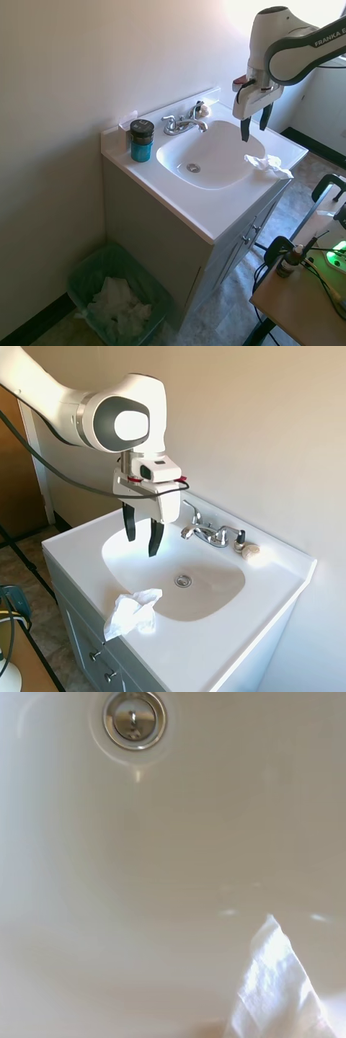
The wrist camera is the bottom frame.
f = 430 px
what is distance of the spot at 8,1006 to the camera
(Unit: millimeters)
Approximately 317 millimeters.
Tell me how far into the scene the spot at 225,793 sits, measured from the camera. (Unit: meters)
Approximately 0.382 meters.
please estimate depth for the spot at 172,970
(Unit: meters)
The spot at 172,970 sits about 0.342 meters away.
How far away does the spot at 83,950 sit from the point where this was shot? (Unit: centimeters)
The camera is 34.8 centimeters from the spot at 83,950.
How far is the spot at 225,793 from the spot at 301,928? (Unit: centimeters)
Approximately 13.2 centimeters.
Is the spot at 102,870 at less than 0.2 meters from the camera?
No
